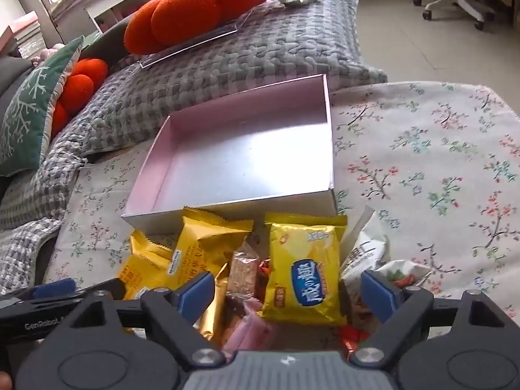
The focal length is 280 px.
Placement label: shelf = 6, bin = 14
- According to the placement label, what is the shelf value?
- The shelf value is 6.
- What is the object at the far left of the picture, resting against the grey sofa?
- It is a green cushion with a white branch-like pattern.
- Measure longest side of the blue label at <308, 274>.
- 0.033 m
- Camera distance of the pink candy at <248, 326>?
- 0.191 m
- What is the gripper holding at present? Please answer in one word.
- Nothing.
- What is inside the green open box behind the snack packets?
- The box is pink and silver, and it is empty.
